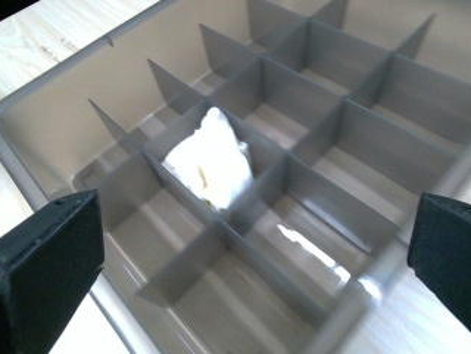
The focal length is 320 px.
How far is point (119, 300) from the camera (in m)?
0.132
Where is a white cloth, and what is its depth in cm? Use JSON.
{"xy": [206, 162], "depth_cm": 22.2}
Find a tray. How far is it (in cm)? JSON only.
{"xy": [365, 93], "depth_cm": 23.5}
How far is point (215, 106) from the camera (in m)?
0.224
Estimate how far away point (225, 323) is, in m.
0.195
